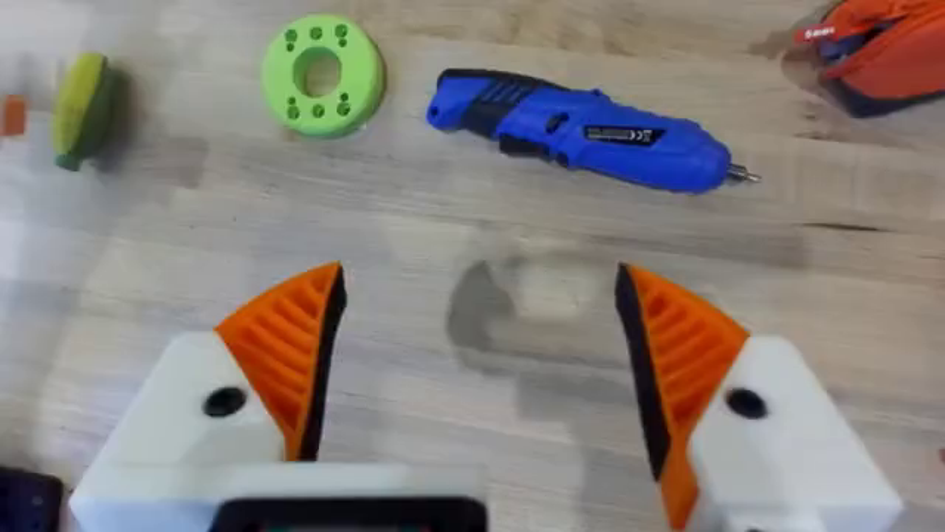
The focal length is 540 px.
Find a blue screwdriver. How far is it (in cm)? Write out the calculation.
Pixel: (552, 123)
Opposite edges: (434, 95), (743, 166)
Span in the image = √((743 − 434)² + (166 − 95)²) = 317 px
Real span ≈ 22.1 cm
Distance = focal length × real span / span in the image = 540 × 22.1 / 317 = 37.6 cm
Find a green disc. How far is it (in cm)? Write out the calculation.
Pixel: (322, 116)
Opposite edges: (262, 76), (383, 76)
Span in the image = 383 − 262 = 121 px
Real span ≈ 9.0 cm
Distance = focal length × real span / span in the image = 540 × 9.0 / 121 = 40.2 cm
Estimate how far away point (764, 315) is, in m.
0.38
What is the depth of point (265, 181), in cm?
41.7
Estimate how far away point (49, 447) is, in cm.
43.4
